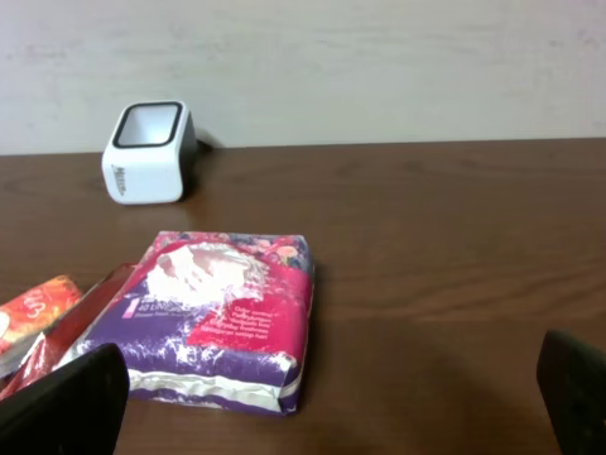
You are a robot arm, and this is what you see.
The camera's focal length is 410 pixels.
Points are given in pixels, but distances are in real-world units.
Query: Distance of the spot at pixel (129,130) relative to the spot at pixel (274,105)?
Result: ~19.2 cm.
Query: I'm trying to tell which is farther from the camera, the spot at pixel (65,333) or the spot at pixel (129,130).
Result: The spot at pixel (129,130).
Query: Please tell me the depth of the spot at pixel (274,105) as seen from the camera.
Result: ~57.1 cm.
Query: Find the distance between the spot at pixel (222,278) and the camera.
Result: ~26.8 cm.
Query: Say the depth of the spot at pixel (123,99).
Result: ~58.3 cm.
Query: Say the depth of the spot at pixel (282,384).
Result: ~22.7 cm.
